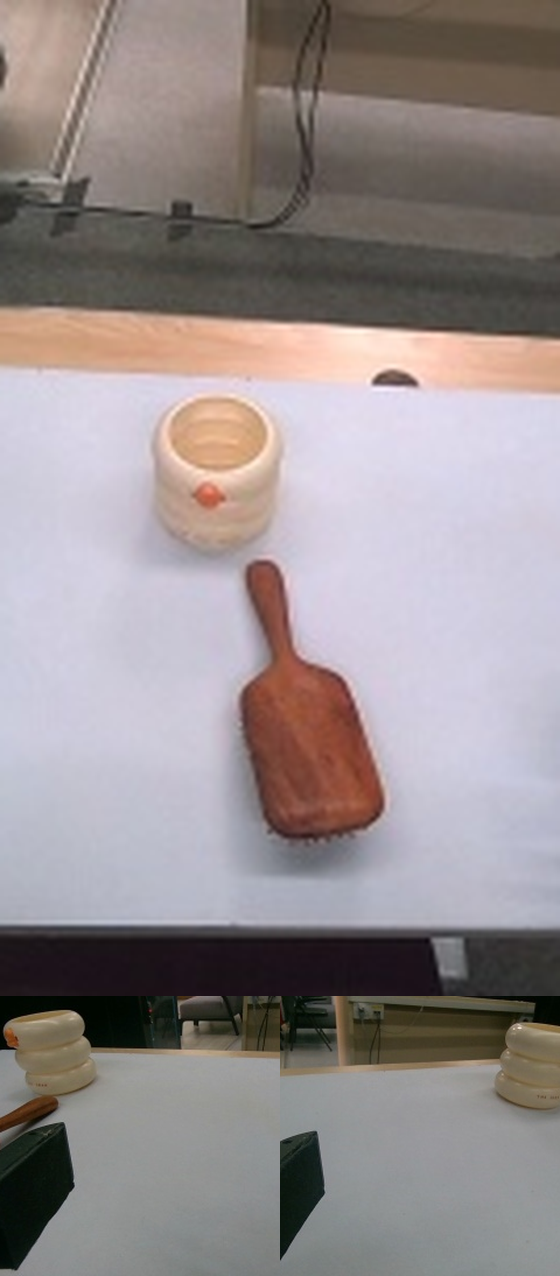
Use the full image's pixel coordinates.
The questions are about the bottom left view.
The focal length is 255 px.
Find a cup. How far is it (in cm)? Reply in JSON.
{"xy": [50, 1051], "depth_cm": 33.1}
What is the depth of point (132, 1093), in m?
0.345
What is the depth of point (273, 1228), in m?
0.154
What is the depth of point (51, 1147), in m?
0.078
